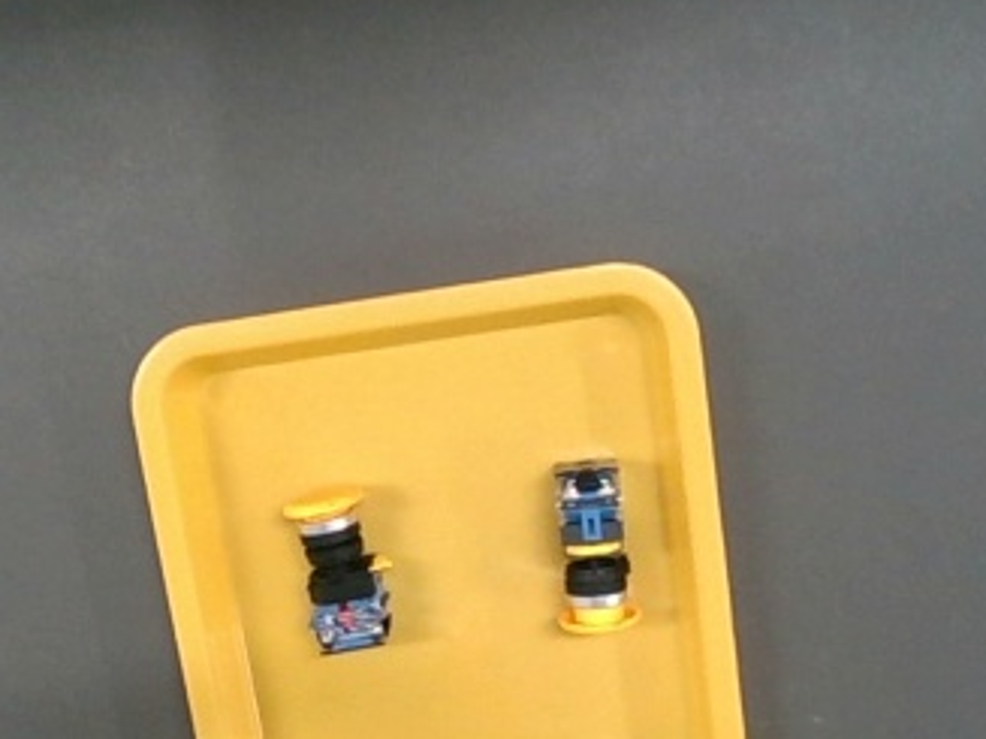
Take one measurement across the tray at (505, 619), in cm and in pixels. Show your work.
Physical span ≈ 26.3 cm
Endpoints: (183, 660), (727, 592)
Apparent span = √((727 - 183)² + (660 - 592)²) = 548 px
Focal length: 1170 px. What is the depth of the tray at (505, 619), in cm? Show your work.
Depth = focal length × physical span / apparent span = 1170 × 26.3 / 548 = 56.2 cm
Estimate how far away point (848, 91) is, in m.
0.53
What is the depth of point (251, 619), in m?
0.59
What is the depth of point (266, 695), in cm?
59.9
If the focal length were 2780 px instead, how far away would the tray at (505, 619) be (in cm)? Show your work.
Depth = focal length × physical span / apparent span = 2780 × 26.3 / 548 = 133.4 cm
